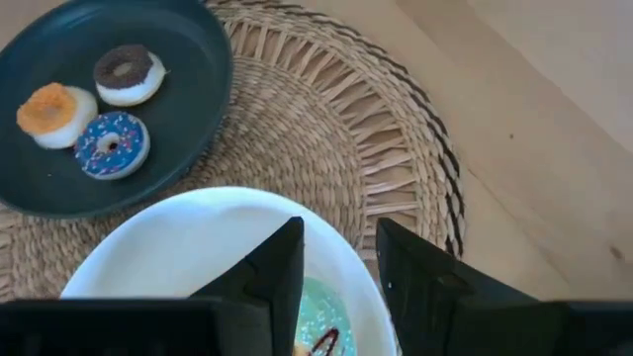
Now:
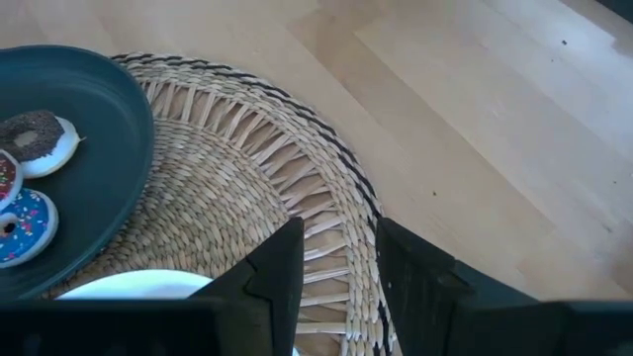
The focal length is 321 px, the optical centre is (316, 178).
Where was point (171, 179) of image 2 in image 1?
[245, 112]
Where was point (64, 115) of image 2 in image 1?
[155, 50]
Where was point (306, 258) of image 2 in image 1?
[374, 191]
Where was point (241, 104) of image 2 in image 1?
[312, 42]
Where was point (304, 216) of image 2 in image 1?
[372, 151]
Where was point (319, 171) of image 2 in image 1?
[390, 109]
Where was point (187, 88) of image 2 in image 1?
[259, 27]
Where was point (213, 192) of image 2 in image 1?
[285, 125]
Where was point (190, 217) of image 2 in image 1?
[263, 147]
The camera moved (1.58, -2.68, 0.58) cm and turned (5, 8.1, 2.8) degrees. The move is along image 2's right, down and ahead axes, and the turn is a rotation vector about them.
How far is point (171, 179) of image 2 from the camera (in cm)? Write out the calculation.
In image 1: (245, 112)
Lens distortion: small
Corrected for the turn = (245, 112) rotated by (-5, -8.1, -2.8) degrees = (194, 143)
Disparity in y = 143 − 179 = -36 px
Pixels from centre = 143 − 178 = -35 px
Depth = (focal length × move down − pixels from centre × move ahead) ÷ disparity = (321 × (-2.68) − (-35) × 0.58) ÷ (-36) = (-860.28 − (-20.3)) ÷ (-36) = -839.98 ÷ (-36) = 23.3 cm
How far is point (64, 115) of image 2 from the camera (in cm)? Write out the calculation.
In image 1: (155, 50)
Lens distortion: small
Corrected for the turn = (155, 50) rotated by (-5, -8.1, -2.8) degrees = (94, 81)
Disparity in y = 81 − 115 = -34 px
Pixels from centre = 81 − 178 = -97 px
Depth = (focal length × move down − pixels from centre × move ahead) ÷ disparity = (321 × (-2.68) − (-97) × 0.58) ÷ (-34) = (-860.28 − (-56.26)) ÷ (-34) = -804.02 ÷ (-34) = 23.6 cm
